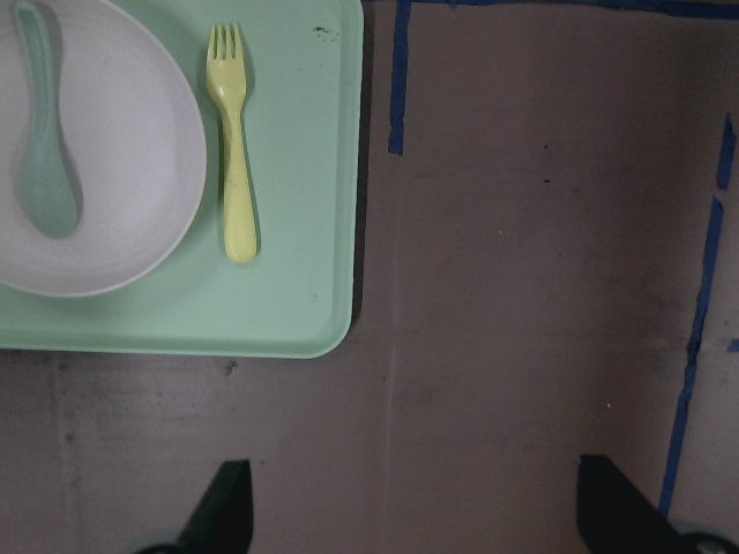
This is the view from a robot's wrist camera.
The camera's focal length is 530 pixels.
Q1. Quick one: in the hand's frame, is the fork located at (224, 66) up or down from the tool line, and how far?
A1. 17.8 centimeters up

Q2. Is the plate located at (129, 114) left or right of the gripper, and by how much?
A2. 17.6 centimeters to the left

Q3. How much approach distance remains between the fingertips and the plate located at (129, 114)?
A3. Approx. 21.4 centimeters

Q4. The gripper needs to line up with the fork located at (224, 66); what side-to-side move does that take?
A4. 10.9 centimeters to the left

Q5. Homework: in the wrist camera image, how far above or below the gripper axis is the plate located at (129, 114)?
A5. 14.9 centimeters up

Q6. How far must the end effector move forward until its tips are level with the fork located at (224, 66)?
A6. Approx. 20.5 centimeters

